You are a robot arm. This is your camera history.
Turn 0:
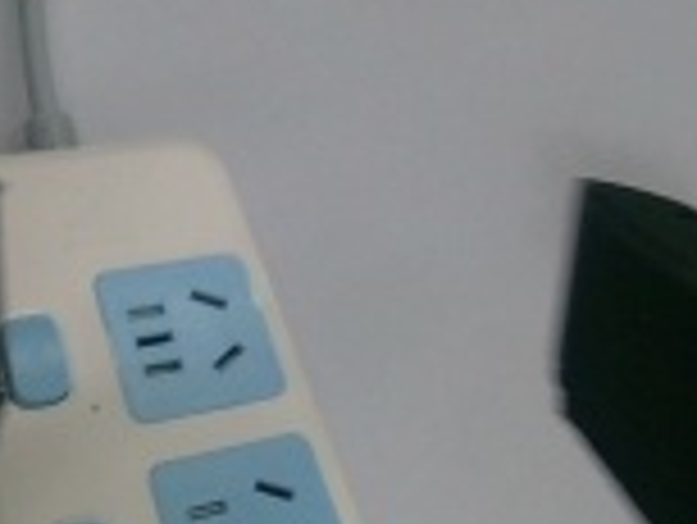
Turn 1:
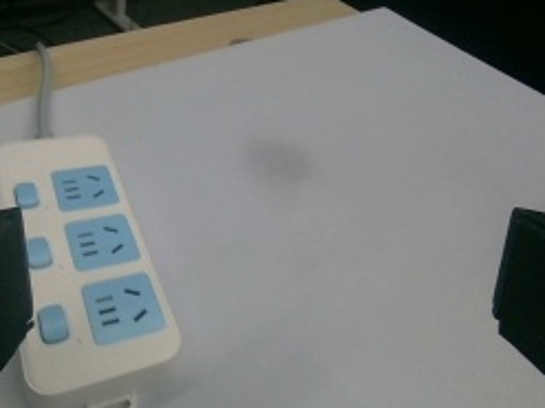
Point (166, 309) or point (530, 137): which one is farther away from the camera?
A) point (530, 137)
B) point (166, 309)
A
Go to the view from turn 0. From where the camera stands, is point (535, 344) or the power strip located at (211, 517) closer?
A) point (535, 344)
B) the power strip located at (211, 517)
B
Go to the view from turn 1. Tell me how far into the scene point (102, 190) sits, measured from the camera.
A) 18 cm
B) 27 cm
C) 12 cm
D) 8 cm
B
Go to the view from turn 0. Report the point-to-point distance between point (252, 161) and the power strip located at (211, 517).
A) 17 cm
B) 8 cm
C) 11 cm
C
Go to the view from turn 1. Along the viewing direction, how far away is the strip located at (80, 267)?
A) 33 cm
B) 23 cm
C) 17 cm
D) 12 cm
B
